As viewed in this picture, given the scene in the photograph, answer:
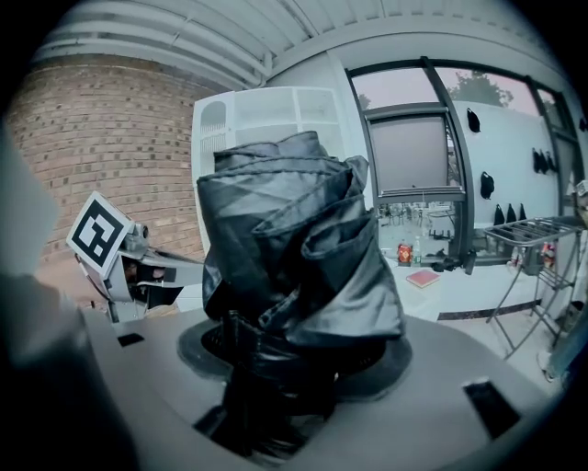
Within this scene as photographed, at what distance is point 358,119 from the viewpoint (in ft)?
2.81

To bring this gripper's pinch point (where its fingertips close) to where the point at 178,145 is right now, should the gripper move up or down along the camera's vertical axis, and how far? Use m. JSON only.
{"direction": "up", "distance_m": 0.723}

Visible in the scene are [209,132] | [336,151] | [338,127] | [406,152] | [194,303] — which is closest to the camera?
[194,303]

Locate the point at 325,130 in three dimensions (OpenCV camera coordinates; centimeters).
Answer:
(21.2, -72.6, 82.9)

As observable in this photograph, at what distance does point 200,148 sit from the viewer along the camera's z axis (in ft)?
2.24

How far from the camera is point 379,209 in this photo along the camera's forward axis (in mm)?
1267

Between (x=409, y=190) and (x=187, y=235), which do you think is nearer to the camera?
(x=187, y=235)

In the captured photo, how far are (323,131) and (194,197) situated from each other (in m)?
1.08

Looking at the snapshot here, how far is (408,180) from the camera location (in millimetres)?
1052

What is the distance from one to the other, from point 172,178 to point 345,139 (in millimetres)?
1240

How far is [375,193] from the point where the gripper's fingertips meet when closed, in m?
1.34

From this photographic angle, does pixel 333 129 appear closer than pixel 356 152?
Yes

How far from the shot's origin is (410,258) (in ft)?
3.60

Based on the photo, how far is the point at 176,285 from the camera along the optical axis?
0.15 meters

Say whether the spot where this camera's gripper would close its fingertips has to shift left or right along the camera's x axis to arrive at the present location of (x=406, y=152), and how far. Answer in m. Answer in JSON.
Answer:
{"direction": "right", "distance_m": 1.061}

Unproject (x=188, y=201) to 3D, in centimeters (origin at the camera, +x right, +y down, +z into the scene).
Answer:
(-80.5, -24.9, 88.6)

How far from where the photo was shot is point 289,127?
2.520ft

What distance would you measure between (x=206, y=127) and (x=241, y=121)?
23.2 centimetres

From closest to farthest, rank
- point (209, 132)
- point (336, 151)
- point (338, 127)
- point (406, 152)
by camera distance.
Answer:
1. point (209, 132)
2. point (338, 127)
3. point (336, 151)
4. point (406, 152)

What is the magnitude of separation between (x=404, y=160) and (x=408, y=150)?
11.1 cm

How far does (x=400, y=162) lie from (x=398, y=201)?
1.303 feet

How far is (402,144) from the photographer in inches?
39.04

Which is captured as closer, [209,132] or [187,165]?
[209,132]

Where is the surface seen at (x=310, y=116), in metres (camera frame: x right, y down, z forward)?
(0.119, -0.896, 0.870)

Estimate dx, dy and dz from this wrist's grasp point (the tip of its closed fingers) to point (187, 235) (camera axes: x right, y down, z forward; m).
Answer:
(-0.794, -0.038, 0.779)

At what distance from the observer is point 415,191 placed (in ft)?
3.23

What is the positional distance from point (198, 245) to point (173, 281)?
1.00 metres
